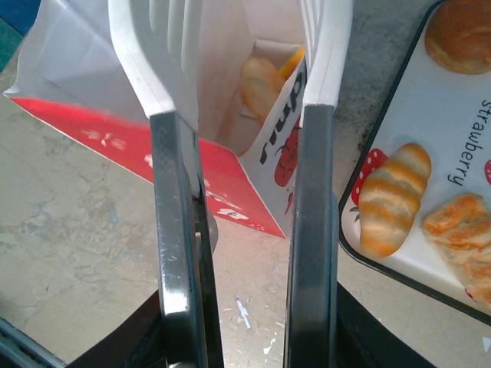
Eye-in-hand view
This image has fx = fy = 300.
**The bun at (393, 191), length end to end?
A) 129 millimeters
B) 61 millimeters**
A

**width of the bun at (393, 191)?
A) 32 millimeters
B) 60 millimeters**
B

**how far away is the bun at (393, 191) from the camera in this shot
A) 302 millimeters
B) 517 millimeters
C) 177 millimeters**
A

